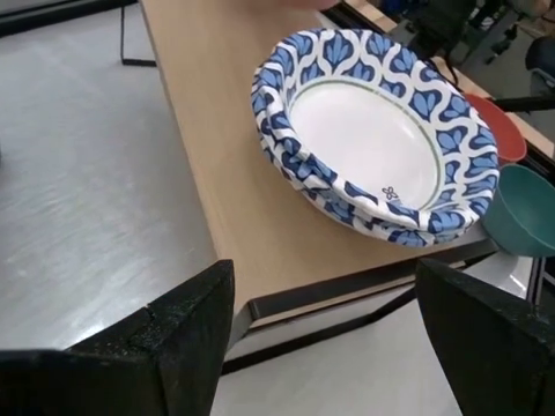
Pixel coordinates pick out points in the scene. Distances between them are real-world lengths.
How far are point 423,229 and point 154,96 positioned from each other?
1.328 ft

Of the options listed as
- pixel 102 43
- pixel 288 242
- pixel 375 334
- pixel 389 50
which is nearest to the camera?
pixel 288 242

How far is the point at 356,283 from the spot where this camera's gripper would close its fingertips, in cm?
10.7

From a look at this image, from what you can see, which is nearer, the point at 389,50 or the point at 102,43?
the point at 389,50

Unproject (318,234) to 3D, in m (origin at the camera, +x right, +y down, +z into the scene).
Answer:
(0.029, 0.019, 0.266)

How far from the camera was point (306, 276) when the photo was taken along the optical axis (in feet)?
0.798

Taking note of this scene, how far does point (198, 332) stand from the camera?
7.5 centimetres

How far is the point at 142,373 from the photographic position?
55 mm

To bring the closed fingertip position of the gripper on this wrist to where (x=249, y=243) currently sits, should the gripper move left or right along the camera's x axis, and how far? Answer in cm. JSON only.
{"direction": "left", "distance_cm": 3.2}

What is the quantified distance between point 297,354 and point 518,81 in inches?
120.03

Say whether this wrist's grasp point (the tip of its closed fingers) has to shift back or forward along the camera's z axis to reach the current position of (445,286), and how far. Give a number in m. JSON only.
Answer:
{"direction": "back", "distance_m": 0.022}

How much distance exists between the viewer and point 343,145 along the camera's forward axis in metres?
0.282

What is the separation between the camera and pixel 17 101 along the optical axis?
16.36 inches

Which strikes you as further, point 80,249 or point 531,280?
point 531,280

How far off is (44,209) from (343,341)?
1.076 ft

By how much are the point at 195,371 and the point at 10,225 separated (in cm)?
35.1

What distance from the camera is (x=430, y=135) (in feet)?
1.015

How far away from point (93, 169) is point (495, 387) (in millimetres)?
416

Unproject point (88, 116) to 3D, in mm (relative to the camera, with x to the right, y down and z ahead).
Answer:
(-217, -105, 438)

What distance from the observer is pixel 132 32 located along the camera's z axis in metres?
0.538

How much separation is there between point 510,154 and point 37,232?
706 millimetres

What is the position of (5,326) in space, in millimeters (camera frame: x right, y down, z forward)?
(-217, 95, 303)

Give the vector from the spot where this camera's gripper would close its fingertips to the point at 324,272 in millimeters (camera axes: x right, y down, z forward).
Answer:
(17, 23, 141)

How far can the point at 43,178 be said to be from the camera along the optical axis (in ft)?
1.244

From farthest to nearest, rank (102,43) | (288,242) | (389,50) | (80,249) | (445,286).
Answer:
(102,43), (80,249), (389,50), (288,242), (445,286)

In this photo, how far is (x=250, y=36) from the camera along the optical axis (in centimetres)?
37.8

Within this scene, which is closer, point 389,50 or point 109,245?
point 389,50
